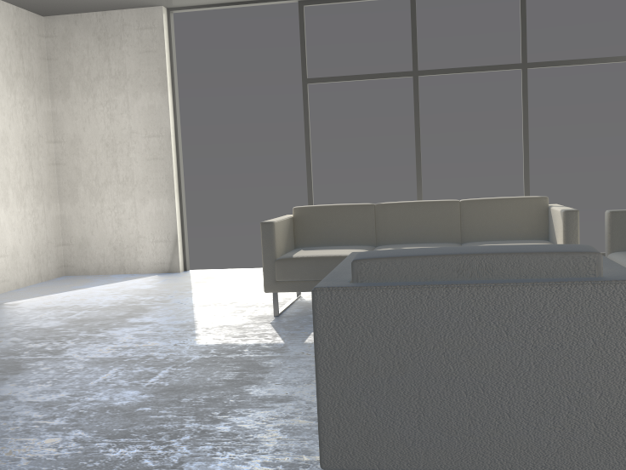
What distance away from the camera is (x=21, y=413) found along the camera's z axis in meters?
2.89

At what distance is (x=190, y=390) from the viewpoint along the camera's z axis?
3.10 meters

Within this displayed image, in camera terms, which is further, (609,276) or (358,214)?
(358,214)

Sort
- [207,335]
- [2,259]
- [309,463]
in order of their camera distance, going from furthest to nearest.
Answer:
[2,259] → [207,335] → [309,463]

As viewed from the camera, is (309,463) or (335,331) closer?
(335,331)

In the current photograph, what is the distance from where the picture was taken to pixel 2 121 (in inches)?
256

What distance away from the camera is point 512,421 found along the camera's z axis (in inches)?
66.5

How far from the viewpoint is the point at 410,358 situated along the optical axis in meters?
1.72

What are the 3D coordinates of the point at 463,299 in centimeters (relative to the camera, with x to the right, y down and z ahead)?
(34, 14, 169)

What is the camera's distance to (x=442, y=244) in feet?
15.9

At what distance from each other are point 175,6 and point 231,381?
4.88 metres

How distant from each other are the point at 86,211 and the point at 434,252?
6115 millimetres

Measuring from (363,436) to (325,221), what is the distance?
3.46 m

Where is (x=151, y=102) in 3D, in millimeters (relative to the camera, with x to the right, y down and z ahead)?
(-1522, -1247, 7161)

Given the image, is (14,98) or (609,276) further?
(14,98)

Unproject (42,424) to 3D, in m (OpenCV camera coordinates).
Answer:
(-0.99, 0.69, 2.74)

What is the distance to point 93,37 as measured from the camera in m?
7.20

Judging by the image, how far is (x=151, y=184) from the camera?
23.7ft

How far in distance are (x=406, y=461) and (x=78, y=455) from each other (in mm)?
1181

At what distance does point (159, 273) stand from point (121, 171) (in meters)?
1.05

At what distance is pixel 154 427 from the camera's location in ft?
8.69

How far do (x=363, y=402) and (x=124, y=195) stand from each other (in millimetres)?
5918

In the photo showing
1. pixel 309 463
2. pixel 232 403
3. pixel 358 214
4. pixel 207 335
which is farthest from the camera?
pixel 358 214
